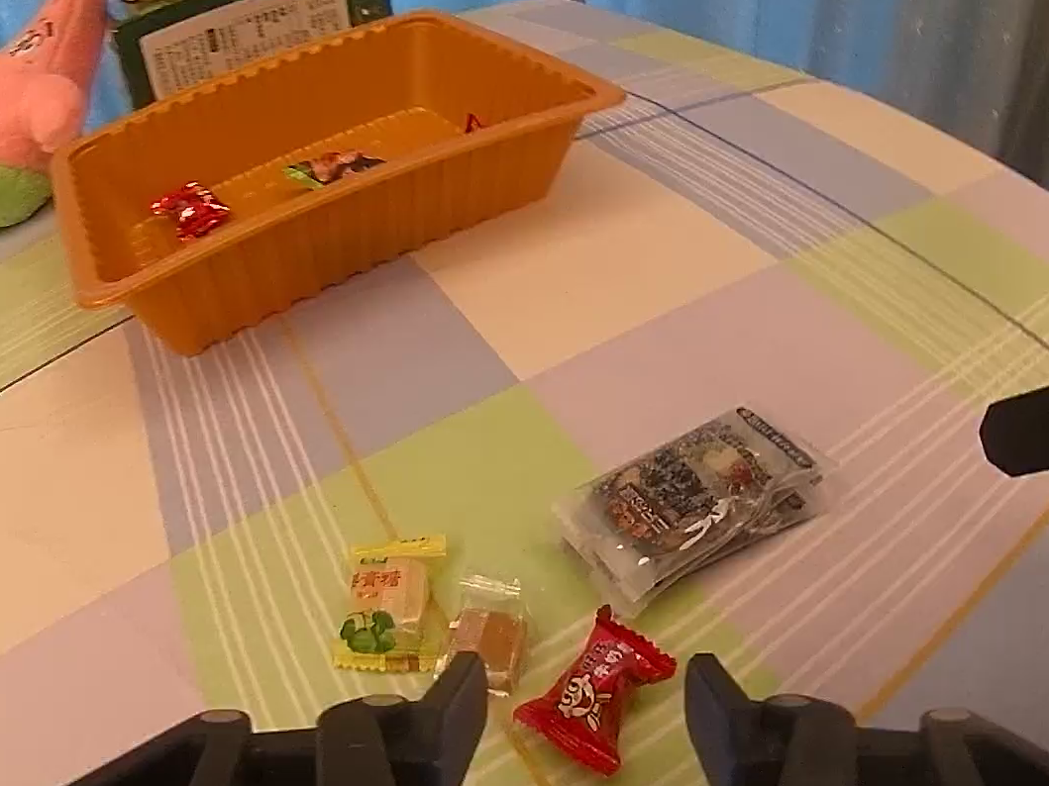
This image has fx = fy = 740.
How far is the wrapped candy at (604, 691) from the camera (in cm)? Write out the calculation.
Physical span ≈ 3.6 cm
Opposite edges: (560, 747), (647, 638)
Apparent span = sqrt((647 - 560)^2 + (747 - 638)^2) = 139 px
Distance from the camera = focal length * physical span / apparent span = 740 * 3.6 / 139 = 19.2 cm
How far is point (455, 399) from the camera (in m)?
0.275
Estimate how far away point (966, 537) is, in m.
0.228
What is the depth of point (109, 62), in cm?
46.3
